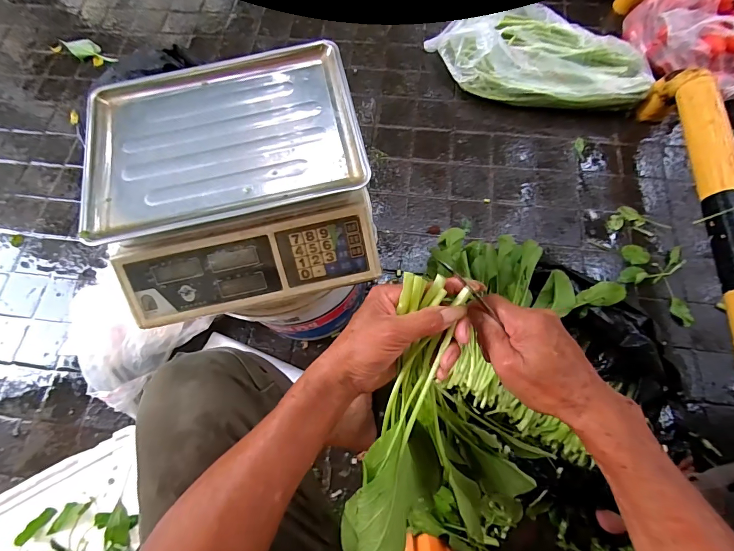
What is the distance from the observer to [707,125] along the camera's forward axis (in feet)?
2.652

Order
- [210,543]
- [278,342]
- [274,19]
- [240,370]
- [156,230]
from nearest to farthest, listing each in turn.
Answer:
[210,543]
[240,370]
[156,230]
[278,342]
[274,19]

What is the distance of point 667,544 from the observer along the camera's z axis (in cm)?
24.9

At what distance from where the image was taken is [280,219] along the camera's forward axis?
0.454m

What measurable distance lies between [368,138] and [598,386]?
882mm

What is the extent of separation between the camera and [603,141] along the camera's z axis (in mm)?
1021

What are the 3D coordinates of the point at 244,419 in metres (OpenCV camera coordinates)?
(-0.111, 0.131, 0.337)

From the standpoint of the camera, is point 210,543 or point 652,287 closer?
point 210,543

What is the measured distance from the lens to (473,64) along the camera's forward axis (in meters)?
1.021

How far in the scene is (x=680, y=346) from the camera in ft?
2.703

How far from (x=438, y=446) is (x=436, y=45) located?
113.8cm

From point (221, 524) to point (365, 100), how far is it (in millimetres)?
1035

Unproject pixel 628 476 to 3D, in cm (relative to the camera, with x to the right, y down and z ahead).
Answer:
(18.3, 14.1, 25.9)

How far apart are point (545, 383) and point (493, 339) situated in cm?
5.1

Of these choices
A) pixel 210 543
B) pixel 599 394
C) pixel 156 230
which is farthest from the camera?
pixel 156 230

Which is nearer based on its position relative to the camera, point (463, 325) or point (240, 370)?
point (463, 325)

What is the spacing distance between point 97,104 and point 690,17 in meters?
1.385

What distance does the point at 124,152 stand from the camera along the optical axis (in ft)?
1.533

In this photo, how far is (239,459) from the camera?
0.287 meters

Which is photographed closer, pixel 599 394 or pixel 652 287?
pixel 599 394

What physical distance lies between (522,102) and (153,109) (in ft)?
3.051

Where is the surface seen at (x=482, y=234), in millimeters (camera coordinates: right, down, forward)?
(279, -98, 898)

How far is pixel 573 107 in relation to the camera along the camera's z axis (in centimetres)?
100.0
